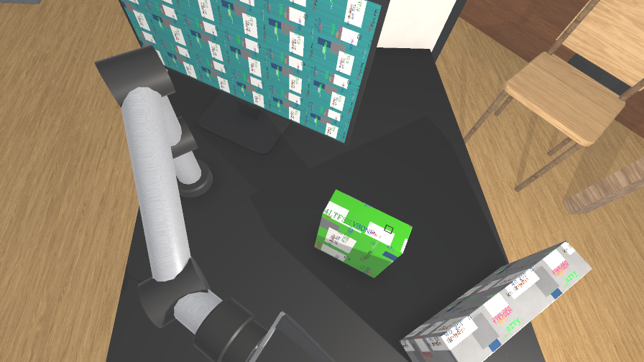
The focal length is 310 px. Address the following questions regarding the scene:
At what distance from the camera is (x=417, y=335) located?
0.579 m

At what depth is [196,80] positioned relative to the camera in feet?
2.660

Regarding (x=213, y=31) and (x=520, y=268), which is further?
(x=213, y=31)

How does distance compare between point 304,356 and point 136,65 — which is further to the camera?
point 304,356

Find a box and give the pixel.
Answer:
[497, 307]

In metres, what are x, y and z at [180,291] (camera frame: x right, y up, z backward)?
(-0.193, -0.150, -0.425)

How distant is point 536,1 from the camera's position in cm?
201.8

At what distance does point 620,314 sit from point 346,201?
1.685 meters

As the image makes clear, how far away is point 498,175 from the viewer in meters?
1.740

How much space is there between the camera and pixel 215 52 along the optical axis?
69.3cm

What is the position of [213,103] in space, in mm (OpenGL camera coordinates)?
(-305, 218, -873)

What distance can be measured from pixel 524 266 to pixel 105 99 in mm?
2047

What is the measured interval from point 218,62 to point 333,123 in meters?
0.298

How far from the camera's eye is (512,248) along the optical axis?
1.533m

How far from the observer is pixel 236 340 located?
398mm

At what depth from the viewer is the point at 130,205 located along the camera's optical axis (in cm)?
145.3

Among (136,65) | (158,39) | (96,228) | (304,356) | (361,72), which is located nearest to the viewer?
(136,65)

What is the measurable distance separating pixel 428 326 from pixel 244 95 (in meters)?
0.655
